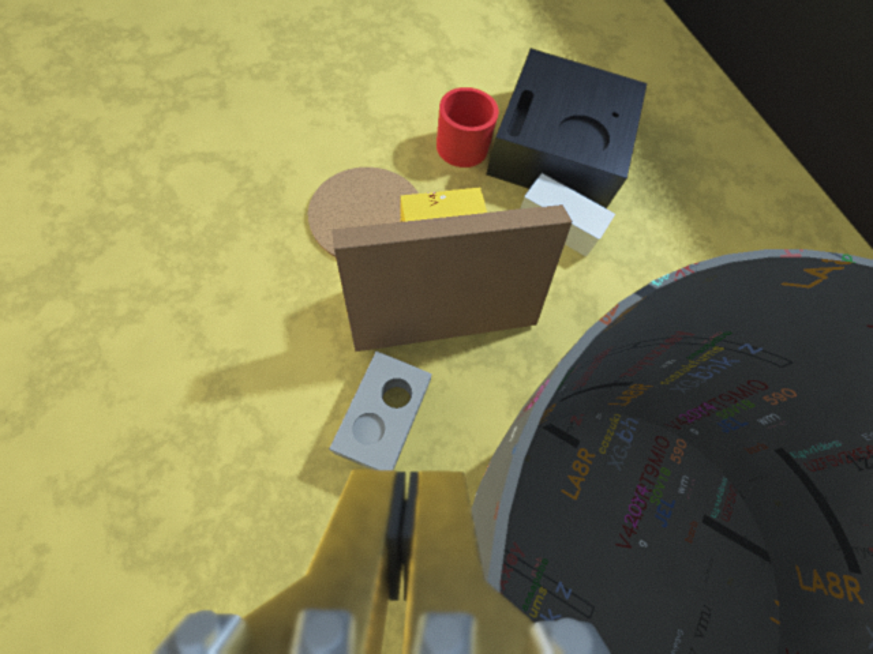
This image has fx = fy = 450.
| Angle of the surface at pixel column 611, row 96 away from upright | 90° |
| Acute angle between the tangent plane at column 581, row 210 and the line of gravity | 90° |
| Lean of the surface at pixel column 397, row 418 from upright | 90° |
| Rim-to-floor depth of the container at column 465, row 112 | 42 millimetres |
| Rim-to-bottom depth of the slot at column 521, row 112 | 14 millimetres |
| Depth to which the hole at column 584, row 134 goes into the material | 5 millimetres |
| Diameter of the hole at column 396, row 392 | 21 millimetres |
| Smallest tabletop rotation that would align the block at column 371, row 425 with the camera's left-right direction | 69° |
